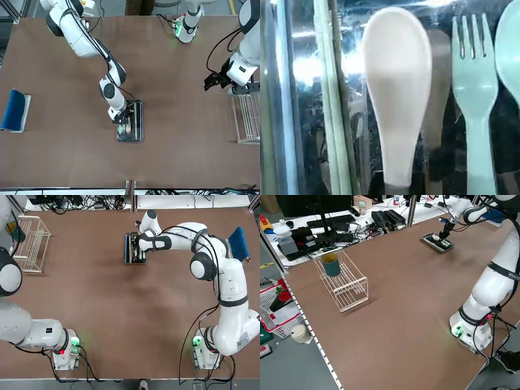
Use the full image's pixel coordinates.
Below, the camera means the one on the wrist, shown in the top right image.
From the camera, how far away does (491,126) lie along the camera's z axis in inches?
6.06

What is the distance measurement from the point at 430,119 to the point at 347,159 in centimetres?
6.6

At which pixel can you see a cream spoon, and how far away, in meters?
[396, 86], 0.137 meters

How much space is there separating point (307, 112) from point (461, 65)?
115 mm

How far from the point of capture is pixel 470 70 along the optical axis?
0.495ft

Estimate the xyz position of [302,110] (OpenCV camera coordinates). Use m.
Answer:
(-0.062, 0.009, 0.205)

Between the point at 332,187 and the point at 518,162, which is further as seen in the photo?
the point at 332,187

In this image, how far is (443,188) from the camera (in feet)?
0.553

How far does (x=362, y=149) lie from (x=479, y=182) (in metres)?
0.079

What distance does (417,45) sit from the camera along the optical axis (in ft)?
0.439

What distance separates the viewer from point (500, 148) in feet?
0.502

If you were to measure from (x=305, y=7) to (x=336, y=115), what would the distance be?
0.258 ft

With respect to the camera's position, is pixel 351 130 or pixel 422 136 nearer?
pixel 422 136

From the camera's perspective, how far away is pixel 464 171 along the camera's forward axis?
0.533 feet

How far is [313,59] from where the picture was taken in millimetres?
197

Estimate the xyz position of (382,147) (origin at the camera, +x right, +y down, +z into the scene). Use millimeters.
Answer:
(-3, 25, 142)

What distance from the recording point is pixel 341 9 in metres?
0.185

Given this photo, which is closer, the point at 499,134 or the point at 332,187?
the point at 499,134
